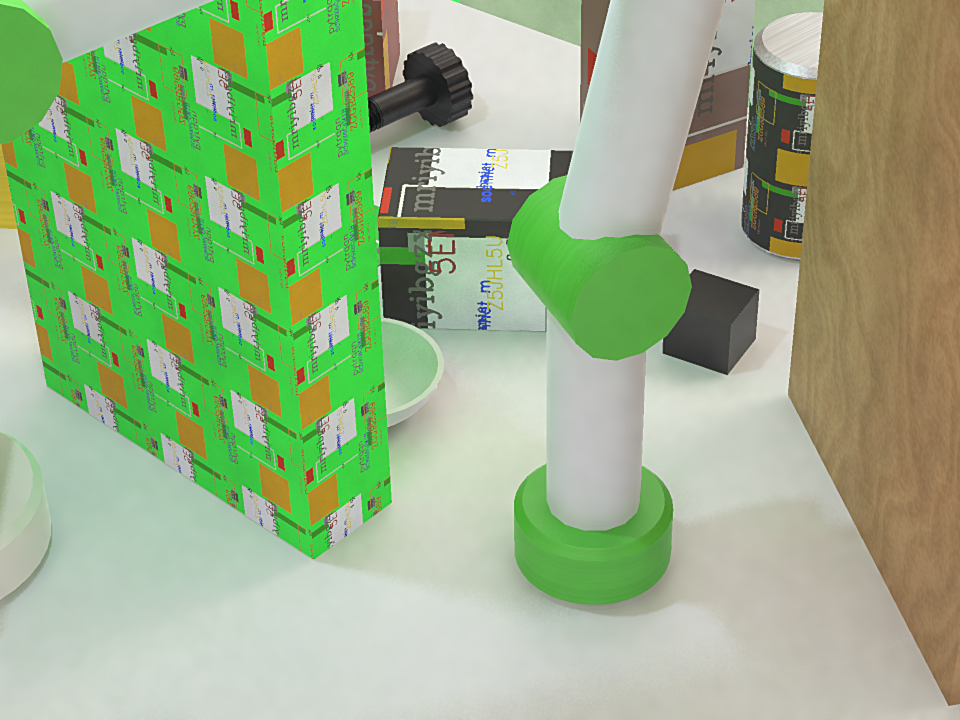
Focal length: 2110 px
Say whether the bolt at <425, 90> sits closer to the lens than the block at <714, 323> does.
no

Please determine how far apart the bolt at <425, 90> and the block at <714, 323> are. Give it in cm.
27.7 cm

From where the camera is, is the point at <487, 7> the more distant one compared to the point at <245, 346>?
yes

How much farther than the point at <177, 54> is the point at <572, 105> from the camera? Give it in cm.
43.5 cm

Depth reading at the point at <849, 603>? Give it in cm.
95.0 cm

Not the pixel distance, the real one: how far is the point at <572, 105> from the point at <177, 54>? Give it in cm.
47.2 cm

